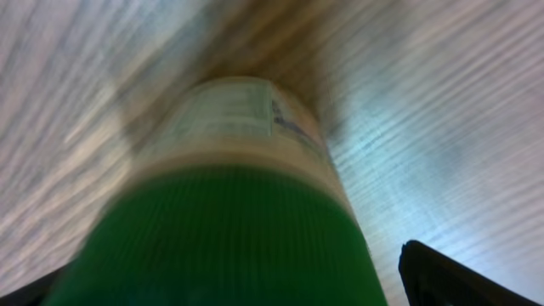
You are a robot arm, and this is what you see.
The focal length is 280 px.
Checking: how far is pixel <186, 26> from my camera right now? around 3.8 in
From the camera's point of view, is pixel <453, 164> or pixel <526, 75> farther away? pixel <453, 164>
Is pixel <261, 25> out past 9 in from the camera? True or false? false
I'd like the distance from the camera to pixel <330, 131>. around 4.7 in
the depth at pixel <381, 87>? around 4.3 in
